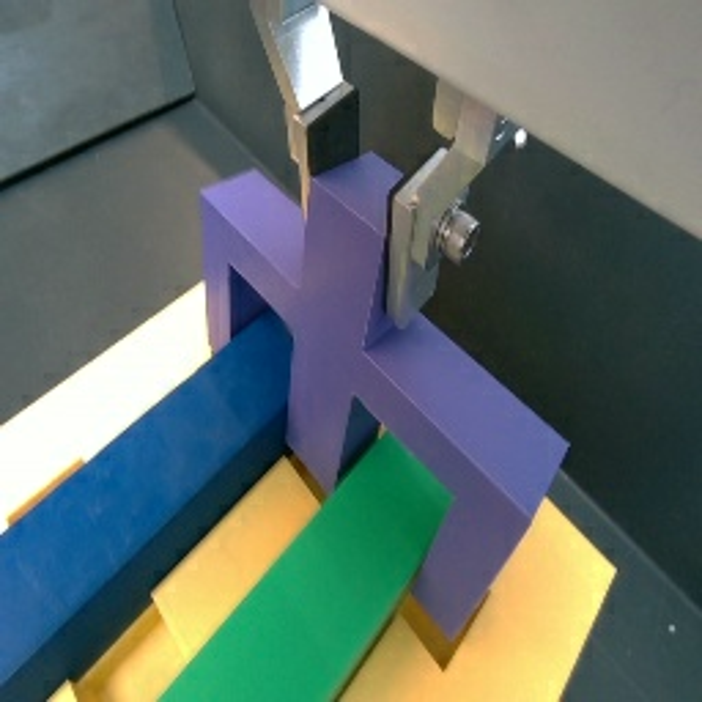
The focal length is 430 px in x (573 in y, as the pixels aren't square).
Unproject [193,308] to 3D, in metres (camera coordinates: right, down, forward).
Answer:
(-0.084, -0.018, 0.241)

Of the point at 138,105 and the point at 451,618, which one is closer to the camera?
the point at 451,618

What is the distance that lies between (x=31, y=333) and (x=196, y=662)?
243 millimetres

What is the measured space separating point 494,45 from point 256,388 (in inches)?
5.60

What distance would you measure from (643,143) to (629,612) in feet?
0.788

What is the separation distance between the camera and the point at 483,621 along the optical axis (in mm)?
173

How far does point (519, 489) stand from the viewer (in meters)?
0.124

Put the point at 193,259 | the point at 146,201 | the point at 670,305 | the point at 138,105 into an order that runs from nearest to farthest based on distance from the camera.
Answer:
1. the point at 670,305
2. the point at 193,259
3. the point at 146,201
4. the point at 138,105

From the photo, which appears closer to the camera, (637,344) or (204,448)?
(204,448)

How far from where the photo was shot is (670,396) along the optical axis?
0.219m

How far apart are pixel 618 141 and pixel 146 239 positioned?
343 mm

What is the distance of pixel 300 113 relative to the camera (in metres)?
0.126

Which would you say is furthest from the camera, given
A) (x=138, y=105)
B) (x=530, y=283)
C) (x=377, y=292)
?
(x=138, y=105)

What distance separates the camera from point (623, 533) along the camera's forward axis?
25.0cm

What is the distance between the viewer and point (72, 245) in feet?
1.089

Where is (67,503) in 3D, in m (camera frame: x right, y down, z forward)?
(-0.102, 0.042, 0.157)

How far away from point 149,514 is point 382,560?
8.7cm

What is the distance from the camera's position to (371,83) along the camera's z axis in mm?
292

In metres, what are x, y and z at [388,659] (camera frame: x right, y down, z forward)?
(0.017, 0.089, 0.164)

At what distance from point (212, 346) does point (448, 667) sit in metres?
0.155

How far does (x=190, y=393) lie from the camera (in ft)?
0.599

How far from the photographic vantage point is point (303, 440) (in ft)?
0.615
